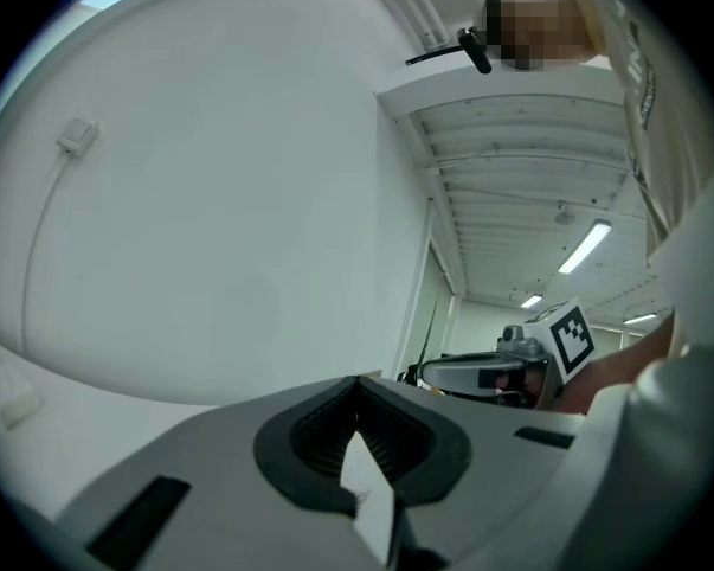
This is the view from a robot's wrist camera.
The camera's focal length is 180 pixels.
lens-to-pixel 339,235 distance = 0.740 m
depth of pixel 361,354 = 1.010 m
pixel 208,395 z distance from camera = 0.381 m
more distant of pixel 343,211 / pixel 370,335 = pixel 370,335
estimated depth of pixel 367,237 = 0.905 m
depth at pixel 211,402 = 0.384 m
